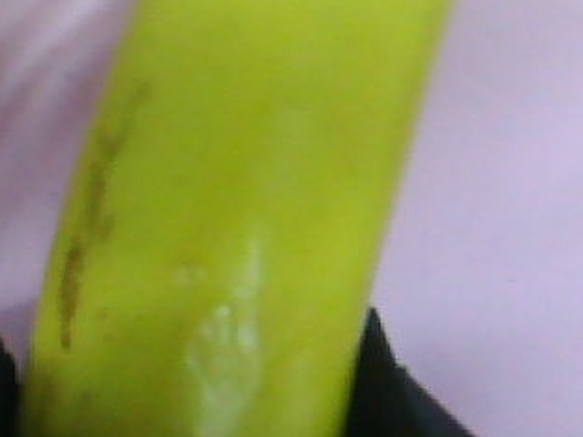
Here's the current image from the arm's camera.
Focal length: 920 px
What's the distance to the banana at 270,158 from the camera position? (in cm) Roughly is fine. It's 11 centimeters away.
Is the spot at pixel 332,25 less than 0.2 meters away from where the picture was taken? Yes
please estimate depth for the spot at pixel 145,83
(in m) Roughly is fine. About 0.11 meters.
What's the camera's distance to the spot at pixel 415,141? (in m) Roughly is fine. Maybe 0.15 meters.
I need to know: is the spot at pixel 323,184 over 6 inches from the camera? No
